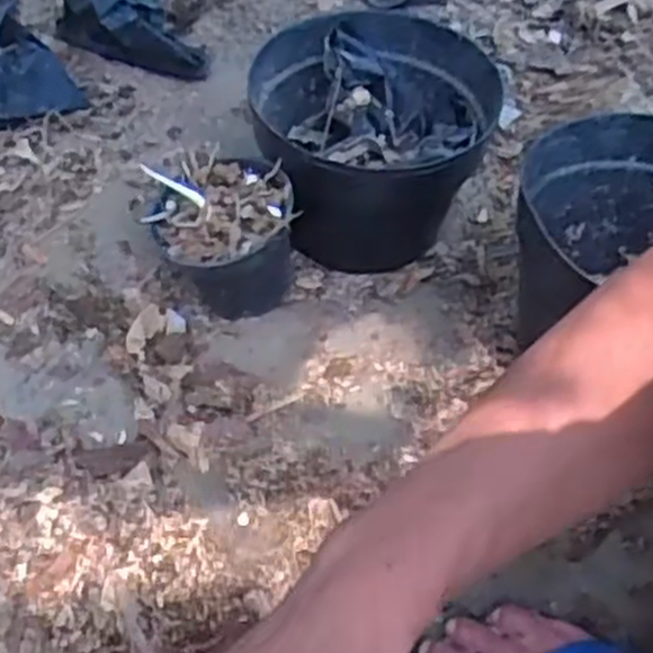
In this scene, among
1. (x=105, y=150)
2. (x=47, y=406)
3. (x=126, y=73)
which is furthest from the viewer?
(x=126, y=73)

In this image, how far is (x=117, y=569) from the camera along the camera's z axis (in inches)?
24.05

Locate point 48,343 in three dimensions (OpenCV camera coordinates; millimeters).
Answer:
(-227, 15, 717)

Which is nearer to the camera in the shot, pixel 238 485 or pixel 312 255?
pixel 238 485

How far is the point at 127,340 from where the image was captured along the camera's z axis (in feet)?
2.423

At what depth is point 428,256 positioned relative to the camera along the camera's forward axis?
2.758ft

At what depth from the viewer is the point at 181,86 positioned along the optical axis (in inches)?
40.51

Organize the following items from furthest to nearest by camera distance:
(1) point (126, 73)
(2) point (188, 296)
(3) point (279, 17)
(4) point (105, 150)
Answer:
(3) point (279, 17), (1) point (126, 73), (4) point (105, 150), (2) point (188, 296)

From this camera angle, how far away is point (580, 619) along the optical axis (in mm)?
622

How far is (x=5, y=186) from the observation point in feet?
2.832

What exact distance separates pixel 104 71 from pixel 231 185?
14.88 inches

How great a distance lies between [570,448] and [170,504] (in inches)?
13.14

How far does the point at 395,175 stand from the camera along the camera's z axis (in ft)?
2.310

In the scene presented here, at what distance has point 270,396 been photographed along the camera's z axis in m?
0.725

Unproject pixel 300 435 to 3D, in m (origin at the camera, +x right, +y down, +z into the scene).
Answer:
(-0.022, 0.083, 0.703)

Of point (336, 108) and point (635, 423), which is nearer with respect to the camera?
point (635, 423)

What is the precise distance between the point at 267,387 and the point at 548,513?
13.67 inches

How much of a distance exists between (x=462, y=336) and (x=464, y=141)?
6.41 inches

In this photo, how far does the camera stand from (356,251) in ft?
2.672

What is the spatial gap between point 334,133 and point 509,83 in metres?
0.331

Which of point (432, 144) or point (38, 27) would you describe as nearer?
point (432, 144)

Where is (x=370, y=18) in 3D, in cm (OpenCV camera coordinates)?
(4.3, -29.0, 82.4)

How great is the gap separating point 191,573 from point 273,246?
0.248 metres
